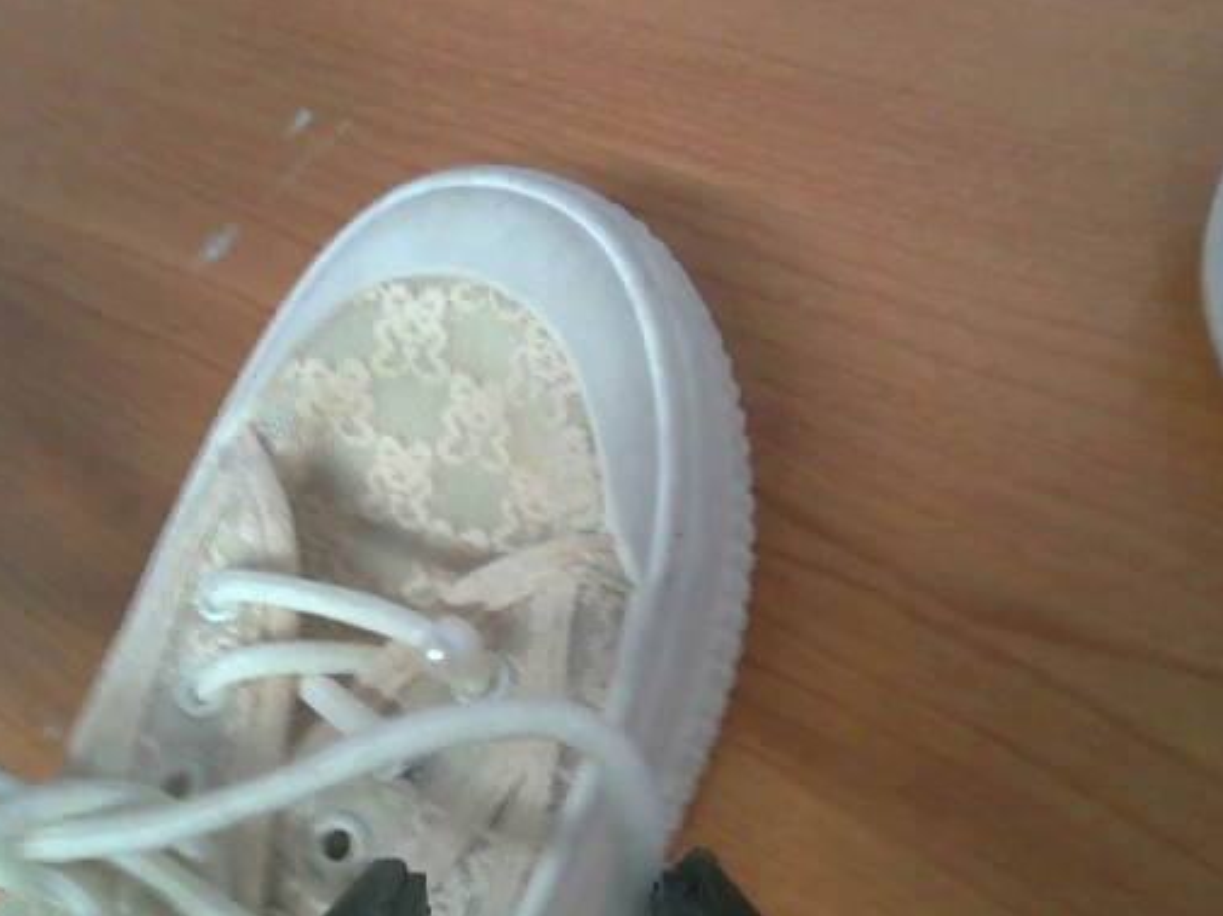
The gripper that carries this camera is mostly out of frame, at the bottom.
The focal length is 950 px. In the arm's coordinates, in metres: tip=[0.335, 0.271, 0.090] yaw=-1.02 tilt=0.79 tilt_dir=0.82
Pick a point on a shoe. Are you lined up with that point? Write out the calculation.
Shoe: pixel (434, 631)
Spot straight below the gripper: (624, 896)
Error right in the image ≈ -0.023 m
Error up in the image ≈ 0.035 m
Image right, in the arm's axes = (cos(yaw), sin(yaw)) = (cos(-1.02), sin(-1.02)) = (0.523, -0.852)
Image up, in the arm's axes = (-sin(yaw), cos(yaw)) = (0.852, 0.523)
Move = error right × image right + error up × image up = -0.023 × (0.523, -0.852) + 0.035 × (0.852, 0.523) = (0.018, 0.038) m
Target = tip + move = (0.335, 0.271) + (0.018, 0.038) = (0.353, 0.309) m
Length of the move = √(0.018² + 0.038²) = 0.042 m
Lined up (within 0.02 m)? 0.042 ≥ 0.02, so no
